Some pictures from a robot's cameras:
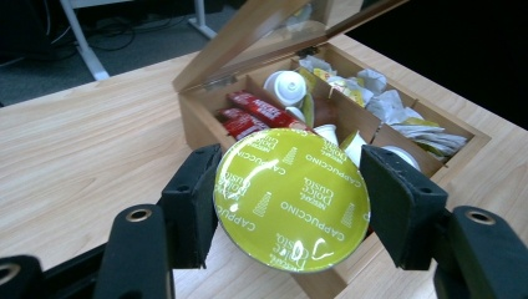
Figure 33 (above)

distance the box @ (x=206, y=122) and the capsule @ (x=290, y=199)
Just about 18.9 cm.

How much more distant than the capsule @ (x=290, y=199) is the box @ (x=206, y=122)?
Close to 17.5 cm.

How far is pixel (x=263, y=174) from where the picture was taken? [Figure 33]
It's roughly 8.0 cm from the lens.

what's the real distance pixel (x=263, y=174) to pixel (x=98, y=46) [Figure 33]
Just about 194.8 cm.

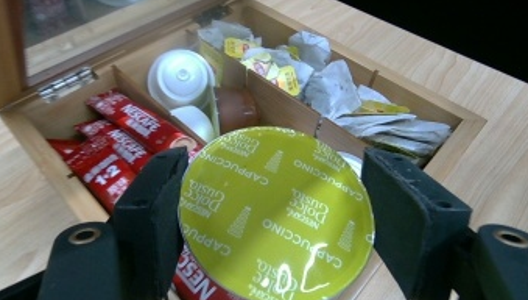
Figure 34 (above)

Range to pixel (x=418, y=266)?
The camera is 6.9 cm from pixel (x=418, y=266).

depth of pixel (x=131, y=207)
Roughly 6.4 cm from the viewpoint.

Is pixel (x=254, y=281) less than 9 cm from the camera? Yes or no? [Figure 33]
no

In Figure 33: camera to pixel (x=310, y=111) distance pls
Approximately 29.0 cm.

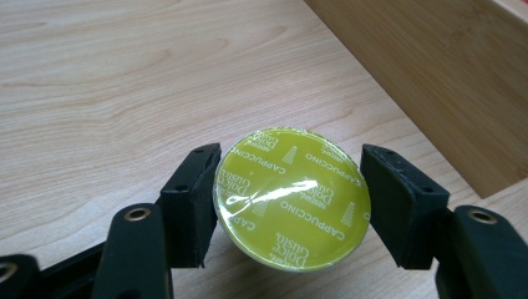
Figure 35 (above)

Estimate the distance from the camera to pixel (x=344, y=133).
It's 16.5 cm away.

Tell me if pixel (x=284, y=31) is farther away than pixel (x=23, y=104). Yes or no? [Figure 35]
yes

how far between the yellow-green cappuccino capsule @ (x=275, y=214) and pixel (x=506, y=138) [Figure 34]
I get 34.2 cm.

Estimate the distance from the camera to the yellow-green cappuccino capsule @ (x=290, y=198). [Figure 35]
Somewhere near 7.6 cm.

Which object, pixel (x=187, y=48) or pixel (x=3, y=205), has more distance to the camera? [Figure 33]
That's pixel (x=187, y=48).

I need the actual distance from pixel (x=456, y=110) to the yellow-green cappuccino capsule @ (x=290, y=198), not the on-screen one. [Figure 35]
Around 12.4 cm.

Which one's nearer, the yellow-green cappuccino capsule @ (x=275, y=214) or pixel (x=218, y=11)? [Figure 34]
The yellow-green cappuccino capsule @ (x=275, y=214) is nearer the lens.

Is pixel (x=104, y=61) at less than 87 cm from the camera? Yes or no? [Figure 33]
no

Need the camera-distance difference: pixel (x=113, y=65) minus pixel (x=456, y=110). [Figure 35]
Depth difference is 3.3 cm.

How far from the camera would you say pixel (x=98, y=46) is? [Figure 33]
Depth: 162.4 cm.

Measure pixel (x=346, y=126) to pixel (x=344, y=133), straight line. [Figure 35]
Best guess: 0.6 cm.

